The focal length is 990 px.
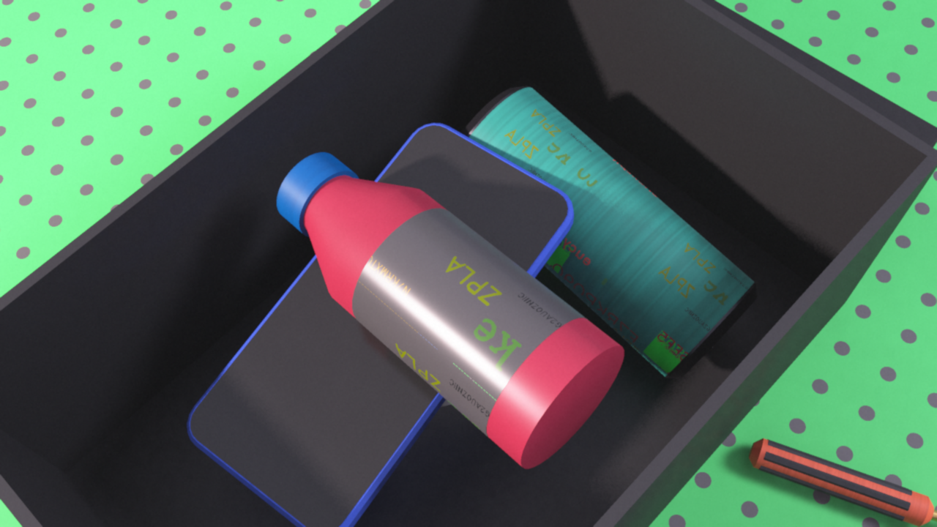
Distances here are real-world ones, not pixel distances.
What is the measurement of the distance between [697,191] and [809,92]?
108 mm

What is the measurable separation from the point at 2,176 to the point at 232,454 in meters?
0.236

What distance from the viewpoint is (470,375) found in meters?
0.312

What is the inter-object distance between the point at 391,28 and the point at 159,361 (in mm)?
174

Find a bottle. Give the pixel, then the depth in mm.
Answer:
(453, 307), 316 mm

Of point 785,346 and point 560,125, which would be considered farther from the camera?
point 560,125

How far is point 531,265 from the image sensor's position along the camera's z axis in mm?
375

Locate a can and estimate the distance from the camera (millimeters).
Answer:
[620, 238], 390 millimeters

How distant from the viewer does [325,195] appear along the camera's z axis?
1.164 feet

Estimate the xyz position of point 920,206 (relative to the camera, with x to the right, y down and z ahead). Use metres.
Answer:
(0.216, -0.027, 0.471)

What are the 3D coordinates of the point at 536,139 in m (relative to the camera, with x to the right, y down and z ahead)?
(0.028, -0.051, 0.402)

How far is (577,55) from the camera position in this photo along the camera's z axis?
1.523ft

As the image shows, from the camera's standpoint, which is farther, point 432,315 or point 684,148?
point 684,148

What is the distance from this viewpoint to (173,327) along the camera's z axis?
16.46 inches

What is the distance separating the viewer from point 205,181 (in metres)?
0.372

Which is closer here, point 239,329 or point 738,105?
point 738,105

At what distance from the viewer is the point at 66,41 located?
0.545 m

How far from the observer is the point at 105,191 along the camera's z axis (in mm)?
497

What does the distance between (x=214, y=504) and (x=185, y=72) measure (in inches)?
9.38
